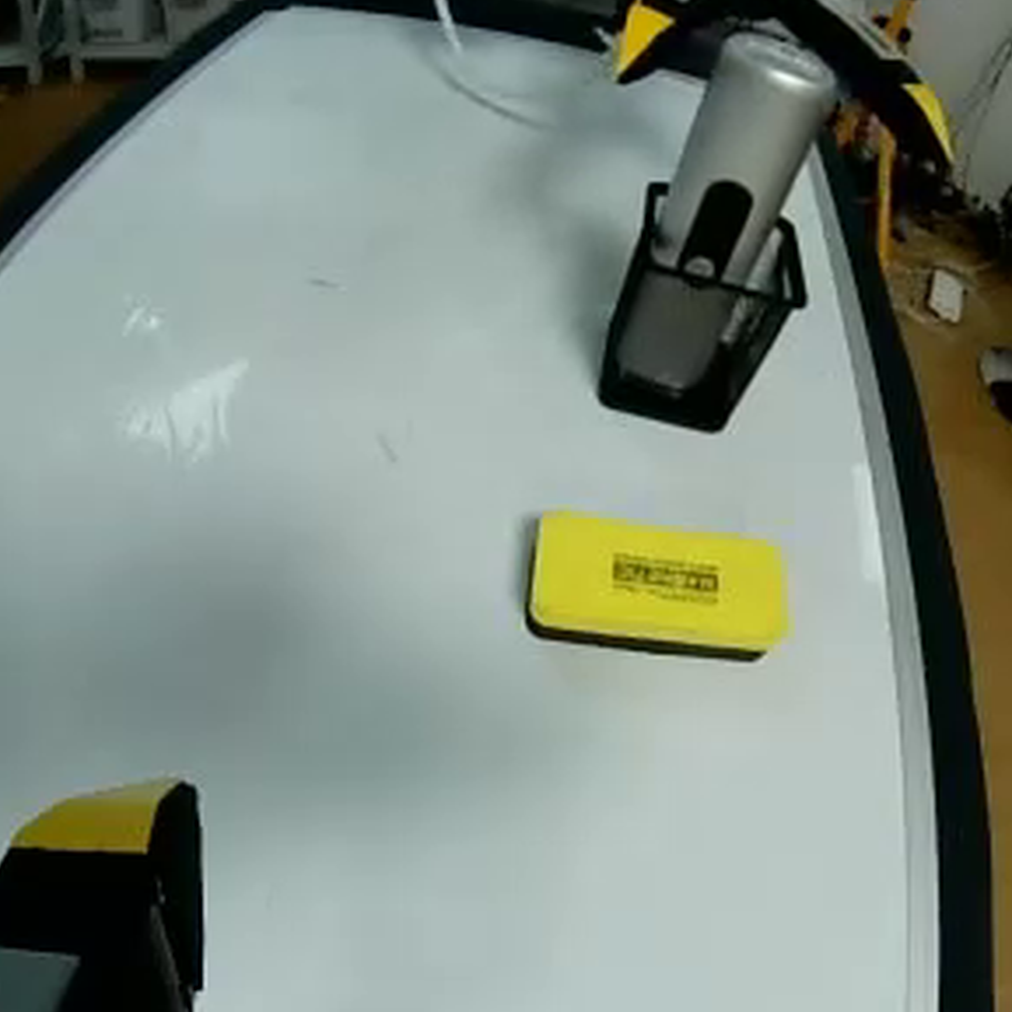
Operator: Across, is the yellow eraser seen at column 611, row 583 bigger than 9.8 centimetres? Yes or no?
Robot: No
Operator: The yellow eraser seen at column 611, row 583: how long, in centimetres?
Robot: 10.8 centimetres
